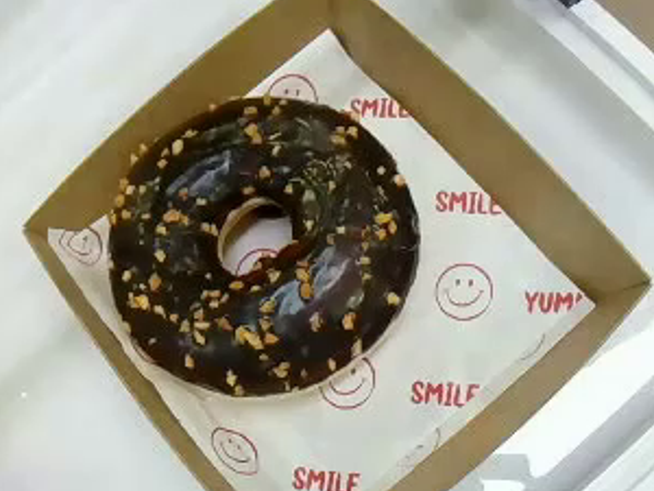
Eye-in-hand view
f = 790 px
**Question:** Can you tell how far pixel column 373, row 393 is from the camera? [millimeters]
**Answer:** roughly 237 mm

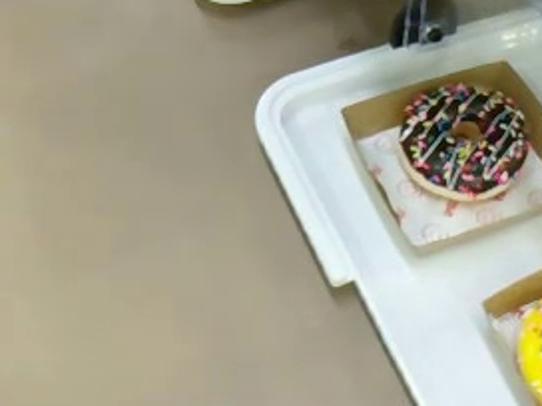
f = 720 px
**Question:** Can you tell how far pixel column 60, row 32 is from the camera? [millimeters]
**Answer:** roughly 653 mm

